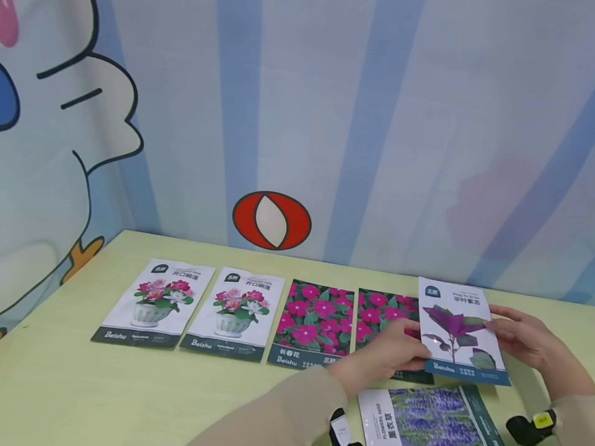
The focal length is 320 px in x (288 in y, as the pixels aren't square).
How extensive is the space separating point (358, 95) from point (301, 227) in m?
0.266

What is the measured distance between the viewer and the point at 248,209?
576mm

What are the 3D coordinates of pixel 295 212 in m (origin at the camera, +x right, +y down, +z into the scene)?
(-0.003, -0.021, 0.565)

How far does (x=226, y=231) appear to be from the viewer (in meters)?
0.613

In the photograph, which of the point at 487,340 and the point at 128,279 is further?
the point at 128,279

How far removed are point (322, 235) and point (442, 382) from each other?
1.030 feet

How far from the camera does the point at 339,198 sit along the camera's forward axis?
1.744 ft

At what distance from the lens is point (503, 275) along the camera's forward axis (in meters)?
0.577

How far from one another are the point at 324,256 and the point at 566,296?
0.484 metres

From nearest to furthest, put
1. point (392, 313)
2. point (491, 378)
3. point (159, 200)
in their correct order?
point (491, 378) → point (392, 313) → point (159, 200)

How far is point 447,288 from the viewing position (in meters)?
0.516

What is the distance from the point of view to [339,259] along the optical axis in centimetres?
61.3

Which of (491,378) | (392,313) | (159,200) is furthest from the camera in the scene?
(159,200)

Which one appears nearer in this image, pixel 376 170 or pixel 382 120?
pixel 382 120

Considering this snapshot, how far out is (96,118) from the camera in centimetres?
51.7

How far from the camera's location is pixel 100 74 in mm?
485

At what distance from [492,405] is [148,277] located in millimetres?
549

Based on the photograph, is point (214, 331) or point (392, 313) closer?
point (214, 331)

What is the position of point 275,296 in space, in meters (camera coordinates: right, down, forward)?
(-0.035, 0.134, 0.538)

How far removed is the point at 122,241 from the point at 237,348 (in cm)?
32.2

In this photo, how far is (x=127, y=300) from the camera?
0.507 m

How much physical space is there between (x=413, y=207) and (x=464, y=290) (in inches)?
7.00

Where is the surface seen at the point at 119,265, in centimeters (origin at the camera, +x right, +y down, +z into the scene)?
(-29.5, 7.8, 56.9)
